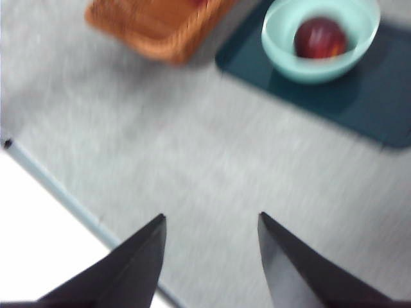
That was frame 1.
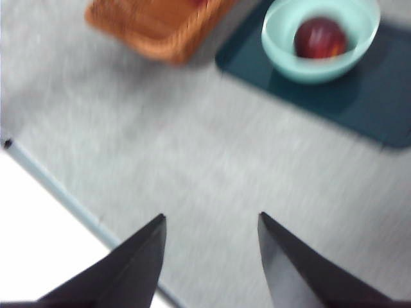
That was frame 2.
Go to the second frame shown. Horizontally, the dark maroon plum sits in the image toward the right.
